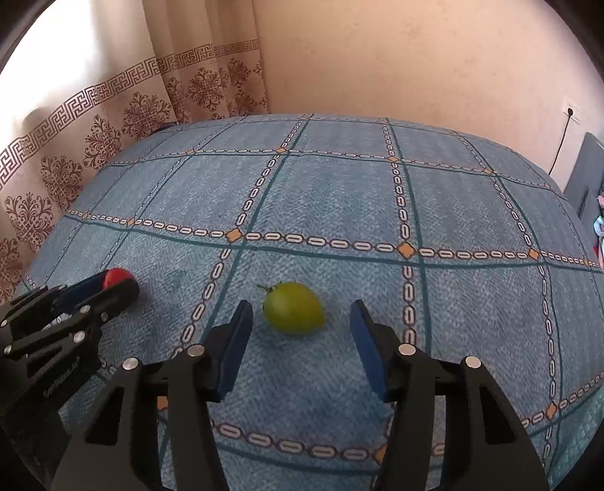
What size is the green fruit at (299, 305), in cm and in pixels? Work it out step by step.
Real size ≈ 2.8 cm
Endpoints: (264, 313), (319, 301)
Size in the image = √((319 − 264)² + (313 − 301)²) = 56 px
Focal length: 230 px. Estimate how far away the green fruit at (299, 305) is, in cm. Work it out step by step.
Distance = focal length × real size ÷ size in the image = 230 × 2.8 ÷ 56 = 11.5 cm
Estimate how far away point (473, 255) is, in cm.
13.5
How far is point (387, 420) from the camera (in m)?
0.084
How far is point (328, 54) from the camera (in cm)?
67.6
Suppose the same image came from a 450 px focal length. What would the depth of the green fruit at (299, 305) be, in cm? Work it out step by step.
Distance = focal length × real size ÷ size in the image = 450 × 2.8 ÷ 56 = 22.5 cm
